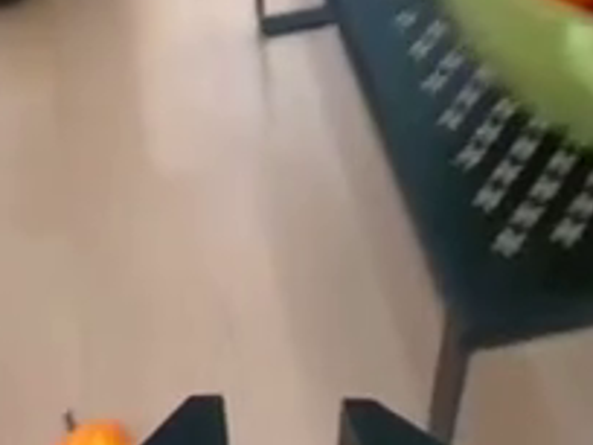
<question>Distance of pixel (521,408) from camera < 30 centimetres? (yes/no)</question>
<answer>No.</answer>
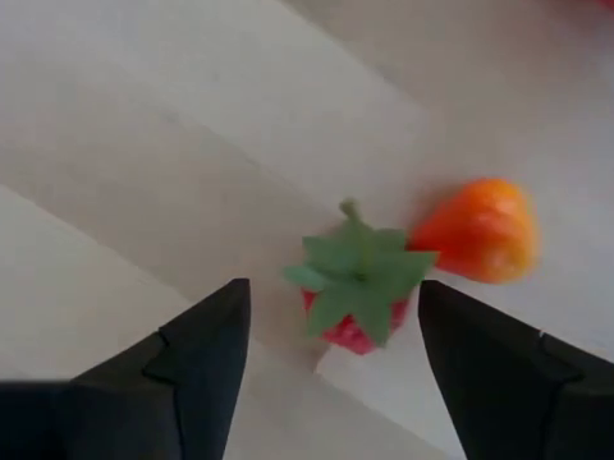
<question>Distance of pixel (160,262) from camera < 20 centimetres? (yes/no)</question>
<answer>Yes.</answer>
